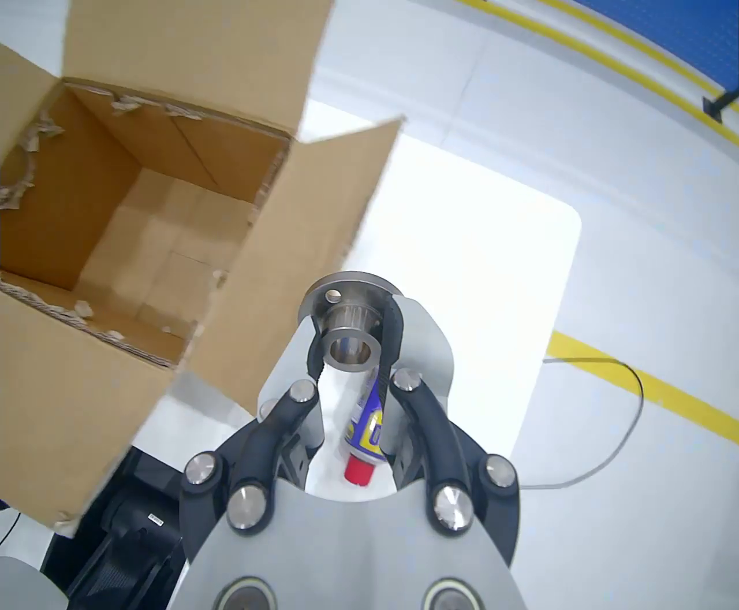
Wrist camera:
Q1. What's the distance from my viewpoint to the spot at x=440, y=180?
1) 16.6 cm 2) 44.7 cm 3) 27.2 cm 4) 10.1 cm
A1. 2)

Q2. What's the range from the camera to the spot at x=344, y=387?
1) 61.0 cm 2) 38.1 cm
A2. 2)

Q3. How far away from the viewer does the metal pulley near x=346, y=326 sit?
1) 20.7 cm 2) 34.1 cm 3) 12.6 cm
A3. 3)

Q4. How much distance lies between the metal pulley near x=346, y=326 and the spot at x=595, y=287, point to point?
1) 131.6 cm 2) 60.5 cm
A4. 1)

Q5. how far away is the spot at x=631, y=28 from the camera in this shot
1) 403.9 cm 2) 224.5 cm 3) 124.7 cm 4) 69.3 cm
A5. 3)

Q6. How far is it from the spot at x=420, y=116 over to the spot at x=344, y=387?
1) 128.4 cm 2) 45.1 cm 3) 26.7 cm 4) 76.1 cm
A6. 1)

